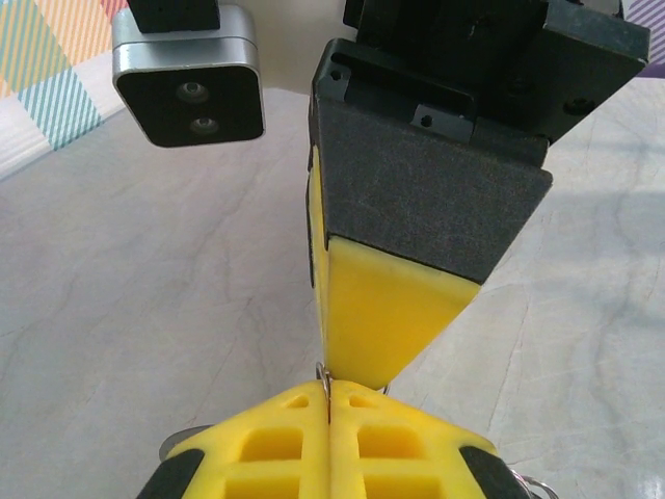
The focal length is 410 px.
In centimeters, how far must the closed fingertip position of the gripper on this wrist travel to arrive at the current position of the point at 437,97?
8.0

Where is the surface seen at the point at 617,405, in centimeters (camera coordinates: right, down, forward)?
(16.3, 8.7, 22.5)

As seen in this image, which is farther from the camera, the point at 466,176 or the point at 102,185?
the point at 102,185

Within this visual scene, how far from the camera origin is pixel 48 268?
1.243 feet

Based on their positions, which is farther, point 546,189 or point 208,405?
point 208,405

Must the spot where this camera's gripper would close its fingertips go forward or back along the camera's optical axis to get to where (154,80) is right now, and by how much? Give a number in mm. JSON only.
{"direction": "forward", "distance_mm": 22}

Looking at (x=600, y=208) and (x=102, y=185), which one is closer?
(x=600, y=208)

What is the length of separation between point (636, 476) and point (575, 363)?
63 millimetres

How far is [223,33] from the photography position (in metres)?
0.11

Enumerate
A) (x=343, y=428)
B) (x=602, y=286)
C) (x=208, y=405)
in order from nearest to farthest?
(x=343, y=428) → (x=208, y=405) → (x=602, y=286)

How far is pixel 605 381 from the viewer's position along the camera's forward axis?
0.24 metres

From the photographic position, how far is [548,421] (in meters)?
0.22

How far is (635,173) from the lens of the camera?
365 mm

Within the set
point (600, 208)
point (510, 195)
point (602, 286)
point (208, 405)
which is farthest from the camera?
point (600, 208)

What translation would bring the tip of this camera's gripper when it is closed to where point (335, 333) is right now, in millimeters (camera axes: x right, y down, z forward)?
(1, -16, 2)

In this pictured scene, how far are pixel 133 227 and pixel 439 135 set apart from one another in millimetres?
382

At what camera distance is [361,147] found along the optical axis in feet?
0.30

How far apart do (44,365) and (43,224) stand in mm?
201

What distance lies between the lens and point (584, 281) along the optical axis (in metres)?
0.29

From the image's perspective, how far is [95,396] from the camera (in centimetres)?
27.4

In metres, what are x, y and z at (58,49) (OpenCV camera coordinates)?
(-0.366, -0.275, 0.551)

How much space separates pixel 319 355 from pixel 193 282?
5.22 inches

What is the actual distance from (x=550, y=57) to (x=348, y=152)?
0.155 ft

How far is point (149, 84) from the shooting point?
4.56 inches

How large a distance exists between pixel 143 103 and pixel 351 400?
10.4 cm

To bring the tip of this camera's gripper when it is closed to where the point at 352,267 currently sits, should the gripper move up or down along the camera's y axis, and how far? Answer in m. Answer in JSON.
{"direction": "up", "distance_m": 0.032}

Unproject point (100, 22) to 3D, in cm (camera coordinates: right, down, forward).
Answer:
(-33.0, -33.3, 58.8)
